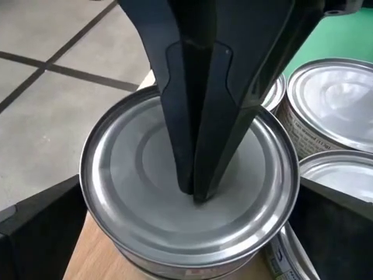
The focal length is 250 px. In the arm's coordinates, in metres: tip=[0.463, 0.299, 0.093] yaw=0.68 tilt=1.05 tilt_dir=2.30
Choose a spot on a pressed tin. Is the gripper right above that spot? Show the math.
Pressed tin: pixel (155, 210)
Spot straight below the gripper: (188, 186)
Offset right in the picture ~ -0.012 m
Offset up in the picture ~ -0.018 m
Picture right, in the arm's axes = (cos(yaw), sin(yaw)) = (cos(0.68), sin(0.68)) = (0.778, 0.629)
Picture up, in the arm's axes = (-sin(yaw), cos(yaw)) = (-0.629, 0.778)
Move = offset right * picture right + offset up * picture up = -0.012 * (0.778, 0.629) + (-0.018) * (-0.629, 0.778) = (0.002, -0.022) m
Target = tip + move = (0.463, 0.299) + (0.002, -0.022) = (0.465, 0.277) m
Length of the move = sqrt(0.002**2 + (-0.022)**2) = 0.022 m
Lined up (within 0.02 m)? 0.022 >= 0.02, so no
